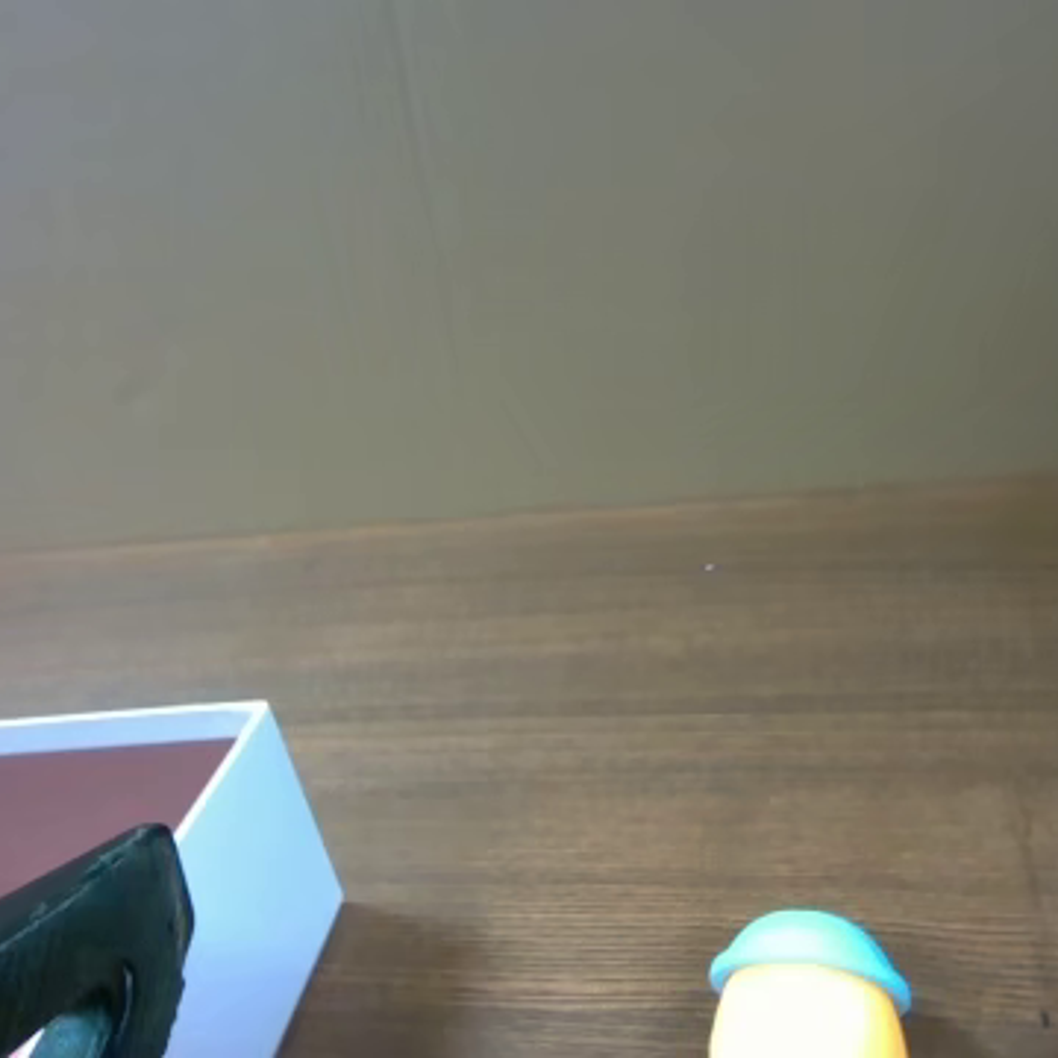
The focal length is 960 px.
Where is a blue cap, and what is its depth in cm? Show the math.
Location: (797, 938)
Endpoints: (730, 947), (890, 965)
Size in the image = sqrt((890 - 730)**2 + (965 - 947)**2) = 161 px
Real size ~ 4.4 cm
Depth = focal length * real size / size in the image = 960 * 4.4 / 161 = 26.2 cm
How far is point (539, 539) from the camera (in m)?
0.616
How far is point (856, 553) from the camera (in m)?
0.546
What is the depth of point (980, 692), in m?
0.419
